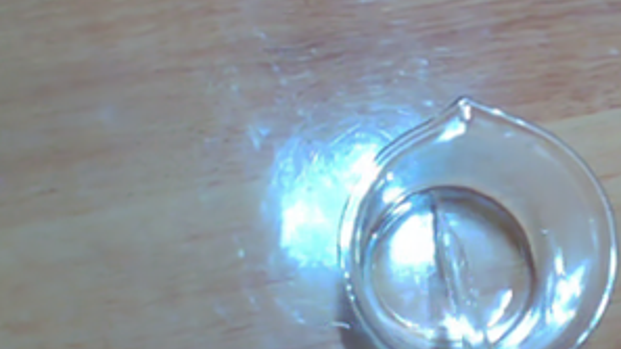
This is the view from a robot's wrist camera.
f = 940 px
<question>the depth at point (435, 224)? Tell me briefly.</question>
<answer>32.9 centimeters.</answer>
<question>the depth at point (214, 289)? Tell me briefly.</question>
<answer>33.0 centimeters.</answer>
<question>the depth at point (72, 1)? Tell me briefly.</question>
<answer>34.9 centimeters.</answer>
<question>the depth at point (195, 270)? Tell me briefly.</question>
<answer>33.2 centimeters.</answer>
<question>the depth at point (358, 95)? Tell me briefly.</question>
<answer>33.9 centimeters.</answer>
